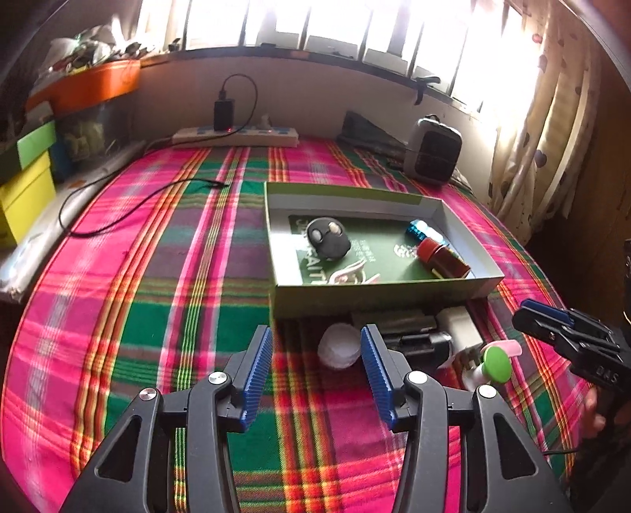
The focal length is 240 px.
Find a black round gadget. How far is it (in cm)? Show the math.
Position in the image: (329, 239)
Edges: (318, 217), (338, 260)
Span in pixels = sqrt((338 - 318)**2 + (260 - 217)**2) = 47 px
True span ~ 4.3 cm
Distance = focal length * true span / span in pixels = 240 * 4.3 / 47 = 22.0 cm
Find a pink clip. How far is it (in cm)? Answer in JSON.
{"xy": [351, 275], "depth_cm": 18.9}
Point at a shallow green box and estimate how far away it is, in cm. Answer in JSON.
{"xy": [375, 294], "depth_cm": 16.6}
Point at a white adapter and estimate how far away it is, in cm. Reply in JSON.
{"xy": [462, 328], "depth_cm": 16.7}
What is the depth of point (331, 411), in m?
0.13
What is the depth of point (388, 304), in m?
0.18
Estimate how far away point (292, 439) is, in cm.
11.3
